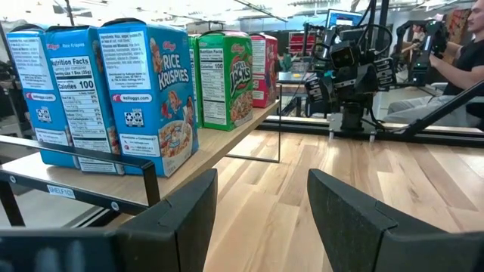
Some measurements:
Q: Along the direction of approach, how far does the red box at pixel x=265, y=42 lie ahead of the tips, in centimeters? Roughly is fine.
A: about 34 centimeters
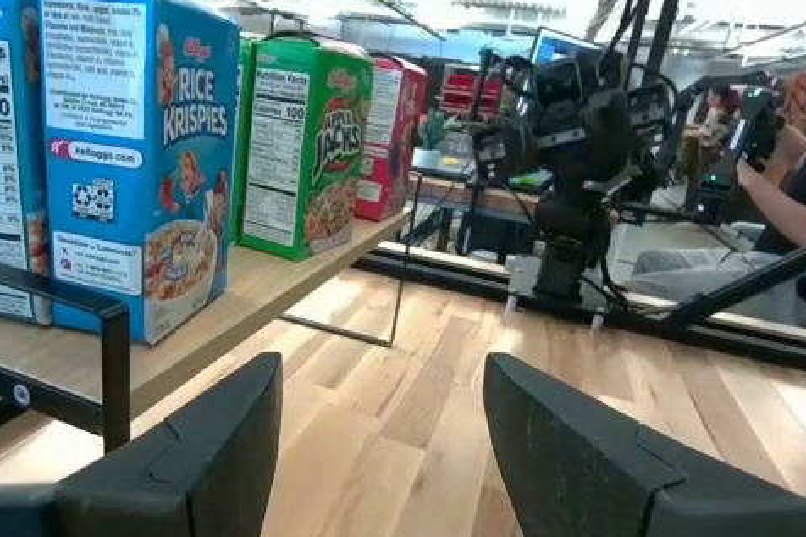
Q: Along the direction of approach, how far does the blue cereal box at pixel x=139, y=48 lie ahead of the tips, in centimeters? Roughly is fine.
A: about 9 centimeters
